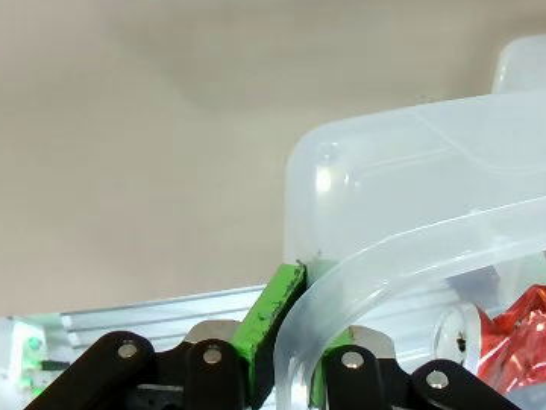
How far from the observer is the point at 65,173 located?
354 millimetres

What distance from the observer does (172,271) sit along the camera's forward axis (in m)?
0.421

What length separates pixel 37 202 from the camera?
36.3cm

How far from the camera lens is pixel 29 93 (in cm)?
31.8

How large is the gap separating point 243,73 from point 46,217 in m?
0.174

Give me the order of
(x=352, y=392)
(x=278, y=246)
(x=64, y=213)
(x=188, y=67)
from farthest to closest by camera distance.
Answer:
(x=278, y=246) → (x=64, y=213) → (x=188, y=67) → (x=352, y=392)

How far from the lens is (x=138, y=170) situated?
1.197 ft

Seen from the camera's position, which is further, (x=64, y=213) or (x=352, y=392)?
(x=64, y=213)

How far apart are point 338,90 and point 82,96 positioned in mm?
167

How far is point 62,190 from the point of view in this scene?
0.362 metres

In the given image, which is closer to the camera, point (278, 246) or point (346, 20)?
point (346, 20)

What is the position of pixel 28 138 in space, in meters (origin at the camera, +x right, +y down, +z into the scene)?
(-0.161, -0.041, 0.335)

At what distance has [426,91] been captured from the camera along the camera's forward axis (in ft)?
1.225

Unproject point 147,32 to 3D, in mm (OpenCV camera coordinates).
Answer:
(-75, -102, 312)

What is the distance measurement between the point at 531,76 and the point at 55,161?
1.106 feet

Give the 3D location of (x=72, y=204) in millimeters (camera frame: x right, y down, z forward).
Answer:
(-141, 1, 369)

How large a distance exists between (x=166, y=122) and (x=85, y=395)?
0.267m

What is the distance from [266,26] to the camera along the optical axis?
1.063 ft

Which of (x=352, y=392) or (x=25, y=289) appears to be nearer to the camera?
(x=352, y=392)

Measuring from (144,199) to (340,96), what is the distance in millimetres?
153

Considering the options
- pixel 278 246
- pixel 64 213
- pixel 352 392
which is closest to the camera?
pixel 352 392

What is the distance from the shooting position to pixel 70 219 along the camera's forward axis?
376 mm

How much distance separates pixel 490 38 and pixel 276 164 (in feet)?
0.584
